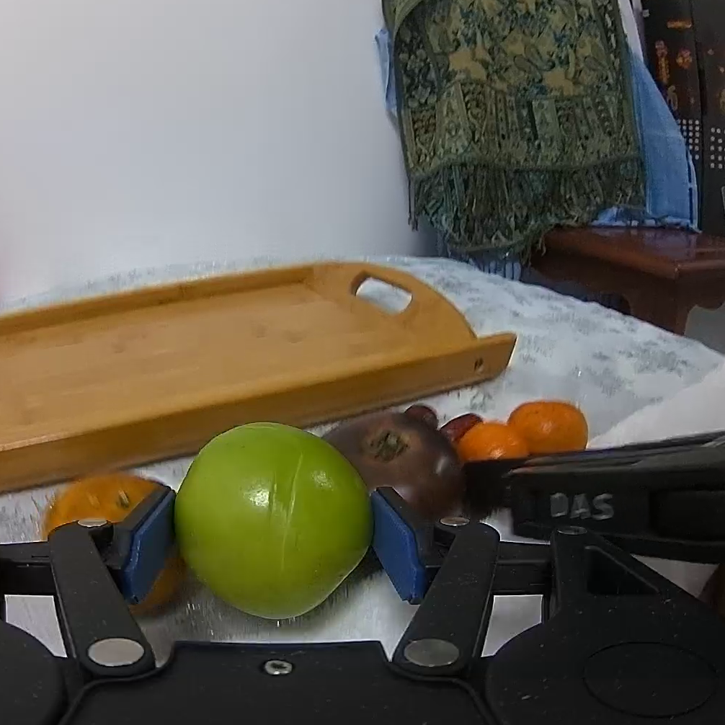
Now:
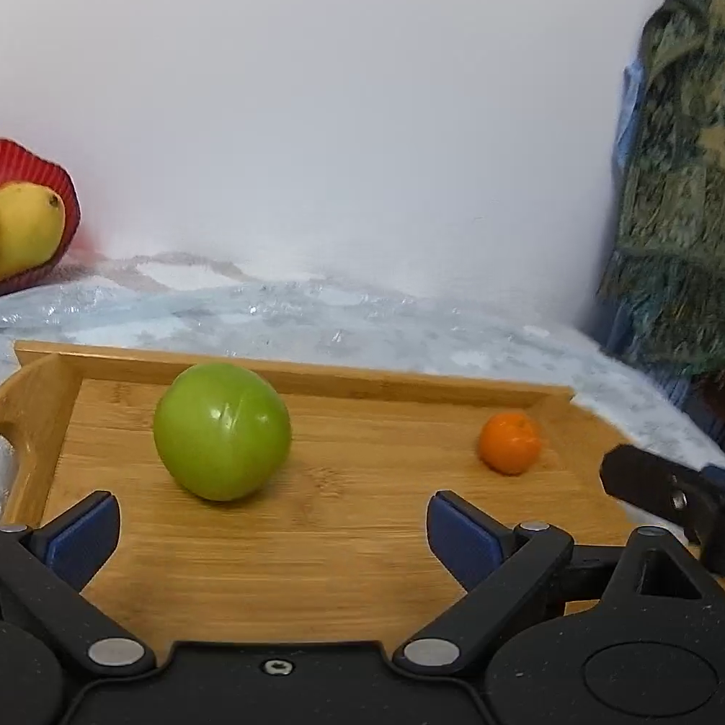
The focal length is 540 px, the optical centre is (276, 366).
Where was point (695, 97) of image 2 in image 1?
[441, 35]
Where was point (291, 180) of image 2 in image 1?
[127, 210]
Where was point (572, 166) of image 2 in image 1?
[352, 128]
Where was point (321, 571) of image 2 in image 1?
[127, 367]
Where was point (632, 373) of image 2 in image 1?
[440, 262]
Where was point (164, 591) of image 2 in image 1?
[33, 391]
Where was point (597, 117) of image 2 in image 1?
[361, 83]
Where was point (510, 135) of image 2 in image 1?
[290, 122]
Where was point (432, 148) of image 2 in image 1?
[228, 153]
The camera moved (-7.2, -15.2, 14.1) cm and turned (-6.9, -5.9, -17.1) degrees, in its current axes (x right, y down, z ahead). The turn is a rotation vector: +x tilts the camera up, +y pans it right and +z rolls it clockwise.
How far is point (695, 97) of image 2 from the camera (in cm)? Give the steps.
In image 1: (441, 35)
Lens distortion: too large to triangulate
Estimated depth ≈ 51.4 cm
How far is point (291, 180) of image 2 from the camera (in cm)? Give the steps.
In image 1: (127, 210)
Lens distortion: too large to triangulate
Estimated depth ≈ 60.7 cm
